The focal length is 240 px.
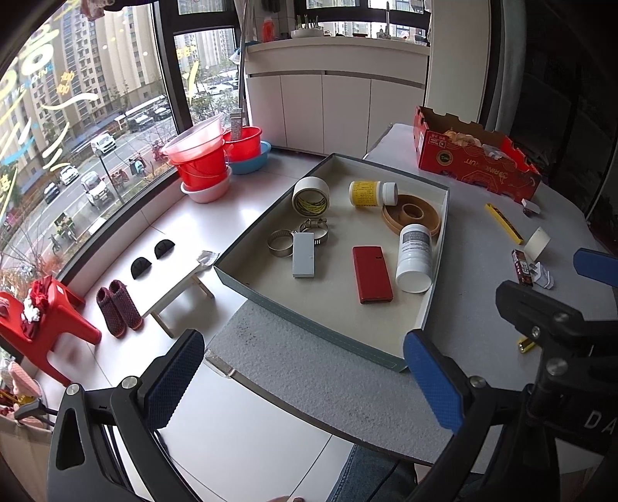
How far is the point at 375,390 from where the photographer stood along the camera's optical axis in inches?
6.98

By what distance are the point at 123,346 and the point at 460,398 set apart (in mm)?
1085

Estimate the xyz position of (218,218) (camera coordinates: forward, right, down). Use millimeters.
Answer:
(1185, -448, -240)

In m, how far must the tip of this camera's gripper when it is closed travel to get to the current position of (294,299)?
0.108

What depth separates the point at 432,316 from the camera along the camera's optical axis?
0.713 ft

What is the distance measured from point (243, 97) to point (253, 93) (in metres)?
0.141

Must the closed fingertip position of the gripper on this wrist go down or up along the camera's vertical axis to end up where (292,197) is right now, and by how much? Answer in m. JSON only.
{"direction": "up", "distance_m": 0.118}

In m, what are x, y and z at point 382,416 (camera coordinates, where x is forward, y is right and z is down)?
(0.162, 0.067, 0.128)

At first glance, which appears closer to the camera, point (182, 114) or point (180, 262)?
point (180, 262)

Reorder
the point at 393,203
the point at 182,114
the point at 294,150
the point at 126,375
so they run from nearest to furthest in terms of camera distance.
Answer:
the point at 393,203, the point at 126,375, the point at 182,114, the point at 294,150

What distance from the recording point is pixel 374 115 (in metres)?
1.063

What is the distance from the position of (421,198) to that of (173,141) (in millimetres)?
1295

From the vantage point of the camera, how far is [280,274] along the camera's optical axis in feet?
0.846

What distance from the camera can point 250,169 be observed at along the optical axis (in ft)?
4.698

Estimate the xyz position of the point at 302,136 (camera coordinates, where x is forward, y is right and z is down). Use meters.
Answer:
(1.410, -0.006, -0.837)

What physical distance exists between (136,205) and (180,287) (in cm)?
76.2

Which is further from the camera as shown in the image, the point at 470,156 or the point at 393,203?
the point at 470,156

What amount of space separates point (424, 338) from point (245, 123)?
1917 mm

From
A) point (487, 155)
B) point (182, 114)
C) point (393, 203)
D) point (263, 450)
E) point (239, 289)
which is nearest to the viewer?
point (239, 289)

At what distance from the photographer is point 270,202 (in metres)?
1.236

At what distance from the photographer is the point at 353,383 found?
18.3 cm

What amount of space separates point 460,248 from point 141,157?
1552mm

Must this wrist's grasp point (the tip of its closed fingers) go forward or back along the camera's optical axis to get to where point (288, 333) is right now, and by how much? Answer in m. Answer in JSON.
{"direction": "forward", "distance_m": 0.086}

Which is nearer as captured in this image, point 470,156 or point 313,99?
point 470,156

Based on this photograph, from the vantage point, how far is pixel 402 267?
0.719 ft

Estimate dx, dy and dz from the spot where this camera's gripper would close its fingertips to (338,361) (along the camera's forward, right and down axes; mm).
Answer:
(67, 32, 52)

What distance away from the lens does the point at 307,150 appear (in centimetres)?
147.5
